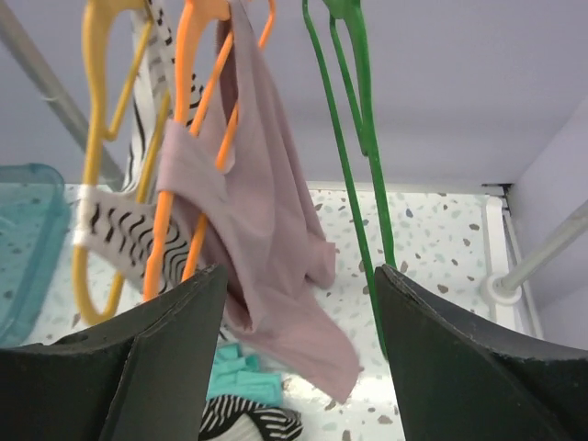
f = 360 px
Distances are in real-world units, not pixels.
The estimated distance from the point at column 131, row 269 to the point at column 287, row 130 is 9.5 inches.
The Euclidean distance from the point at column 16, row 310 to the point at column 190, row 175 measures 21.8 inches.
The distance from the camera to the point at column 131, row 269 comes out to 11.5 inches.
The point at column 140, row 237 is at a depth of 11.8 inches.
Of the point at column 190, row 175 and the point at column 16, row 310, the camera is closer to the point at column 190, row 175.
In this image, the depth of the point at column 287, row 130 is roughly 17.2 inches.
